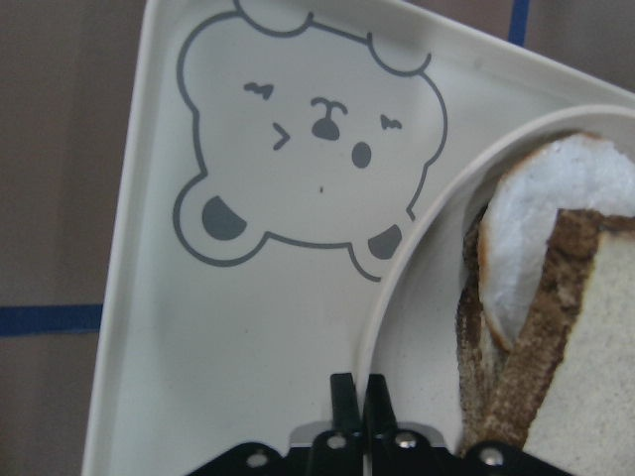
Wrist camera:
1. Relative to the gripper's current aim, how far over and up or down is the plate seen at <409, 346>? No need to be exact.
right: 1 inch and up: 0 inches
